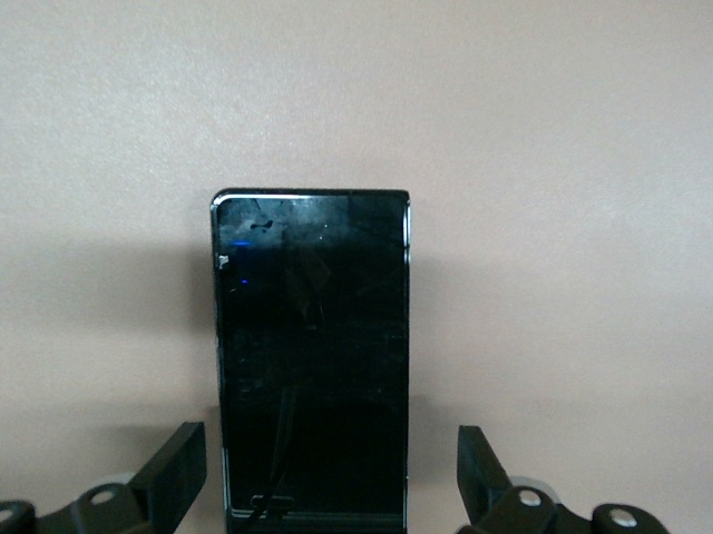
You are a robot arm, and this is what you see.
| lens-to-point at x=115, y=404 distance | 15.4 cm |
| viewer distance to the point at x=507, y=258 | 18.8 cm |
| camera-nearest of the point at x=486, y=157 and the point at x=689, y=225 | The point at x=486, y=157 |
